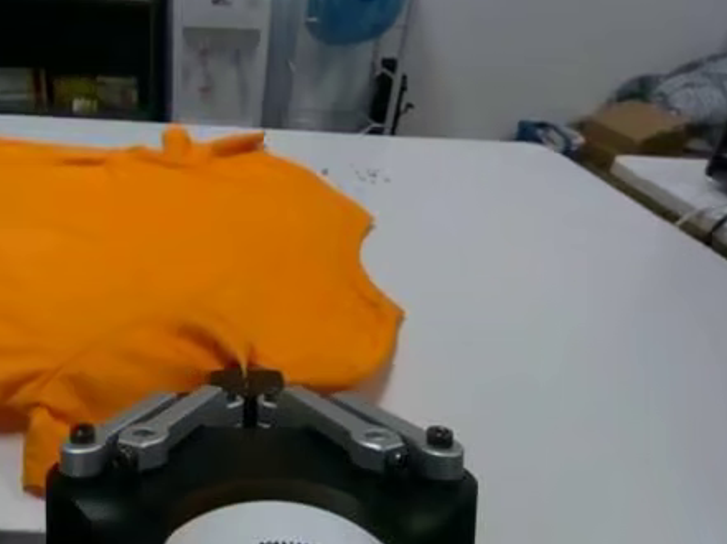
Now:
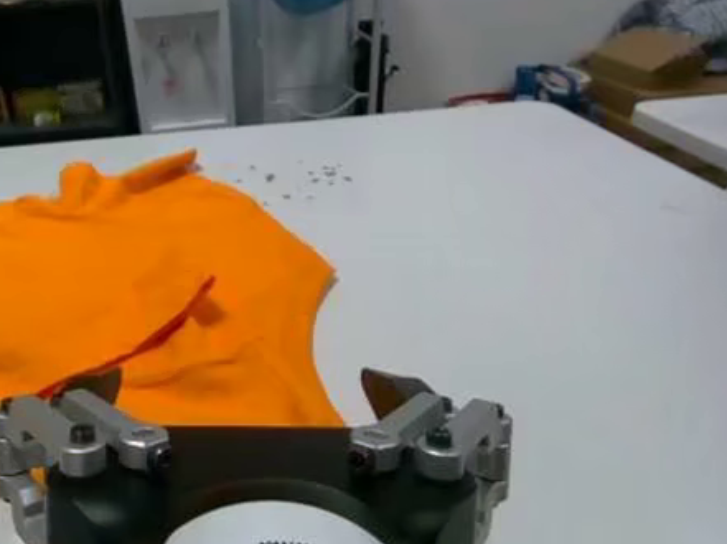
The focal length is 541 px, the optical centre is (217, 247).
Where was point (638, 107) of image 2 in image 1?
[618, 160]
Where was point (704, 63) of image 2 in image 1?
[685, 141]
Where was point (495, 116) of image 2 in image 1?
[509, 153]
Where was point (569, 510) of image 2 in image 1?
[537, 382]
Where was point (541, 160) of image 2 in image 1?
[538, 187]
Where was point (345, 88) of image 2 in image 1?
[363, 117]
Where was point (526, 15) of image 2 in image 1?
[534, 75]
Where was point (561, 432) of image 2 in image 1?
[536, 346]
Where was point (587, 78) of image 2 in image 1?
[582, 139]
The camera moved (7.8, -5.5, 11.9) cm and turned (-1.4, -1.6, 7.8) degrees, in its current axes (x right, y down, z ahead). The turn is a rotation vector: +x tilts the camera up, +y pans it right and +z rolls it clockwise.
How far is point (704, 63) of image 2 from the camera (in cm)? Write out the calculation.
Match in image 1: (685, 141)
Lens distortion: small
With the camera's turn undone = (685, 141) rotated by (1.4, 1.6, -7.8) degrees = (695, 59)
Parallax in x = 695 - 704 = -9 px, too small to triangulate
Depth by eye ≈ 165.2 cm
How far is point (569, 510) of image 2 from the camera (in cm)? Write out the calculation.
Match in image 1: (537, 382)
Lens distortion: small
With the camera's turn undone = (537, 382) rotated by (1.4, 1.6, -7.8) degrees = (571, 324)
Parallax in y = 324 - 510 = -186 px
Pixels from centre = 324 - 247 = 77 px
Depth = (focal length · move down - pixels from centre · move ahead) / parallax = (541 · (-5.5) - 77 · 11.9) / (-186) = (-2975.5 - 916.3) / (-186) = -3891.8 / (-186) = 20.9 cm
